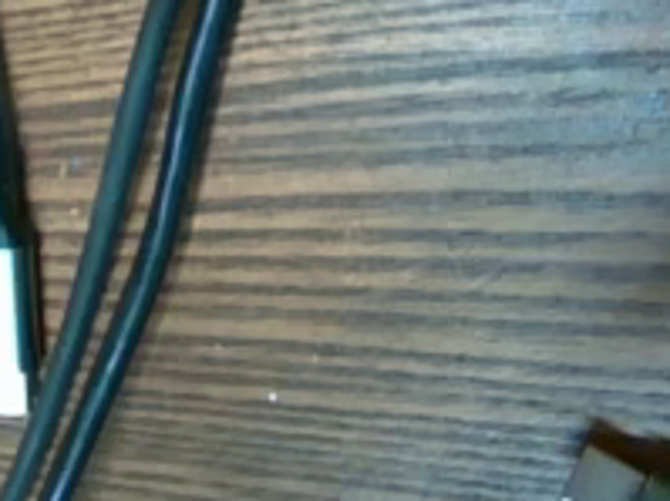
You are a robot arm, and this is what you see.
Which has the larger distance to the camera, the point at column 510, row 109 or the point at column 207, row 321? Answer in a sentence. Comparing the point at column 207, row 321 and the point at column 510, row 109, the more distant object is the point at column 207, row 321.
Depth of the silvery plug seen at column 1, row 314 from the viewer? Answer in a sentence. The photo places the silvery plug seen at column 1, row 314 at a depth of 16.2 centimetres.
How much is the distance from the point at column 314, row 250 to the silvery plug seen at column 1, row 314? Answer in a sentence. Measured point to point, the point at column 314, row 250 and the silvery plug seen at column 1, row 314 are 5.0 centimetres apart.
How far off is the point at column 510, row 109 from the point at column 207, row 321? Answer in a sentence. The distance of the point at column 207, row 321 from the point at column 510, row 109 is about 5.2 centimetres.
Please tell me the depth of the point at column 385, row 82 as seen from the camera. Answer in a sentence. The distance from the camera to the point at column 385, row 82 is 14.2 centimetres.
